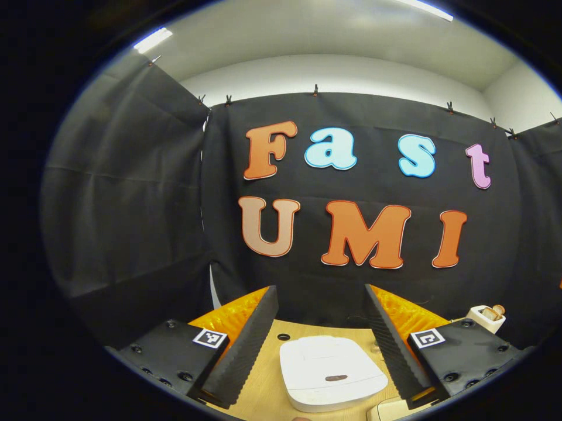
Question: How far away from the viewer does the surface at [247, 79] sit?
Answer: 89.6 cm or so.

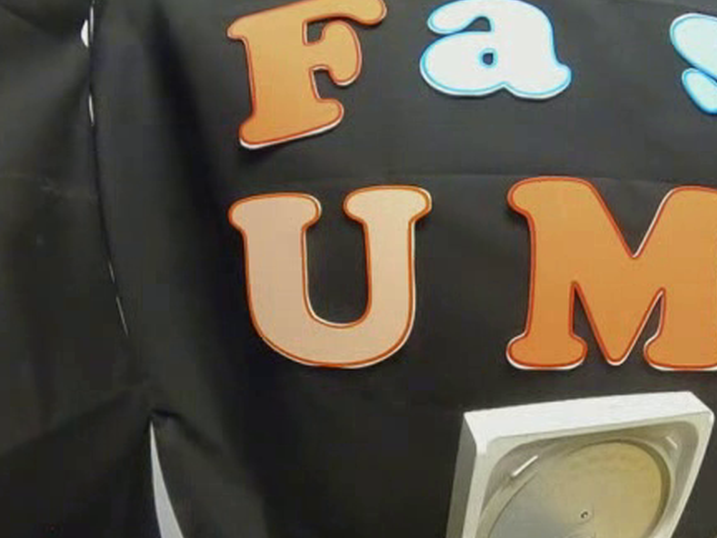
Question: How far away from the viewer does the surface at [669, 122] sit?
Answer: 66.4 cm or so.

